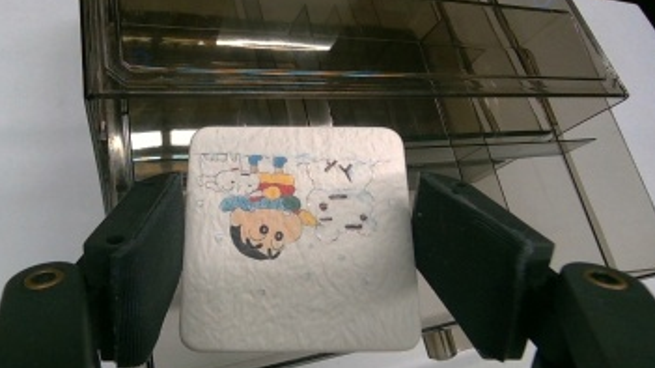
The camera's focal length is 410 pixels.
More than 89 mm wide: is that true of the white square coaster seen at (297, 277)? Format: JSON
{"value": false}
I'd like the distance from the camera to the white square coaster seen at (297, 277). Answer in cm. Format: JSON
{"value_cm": 9.5}
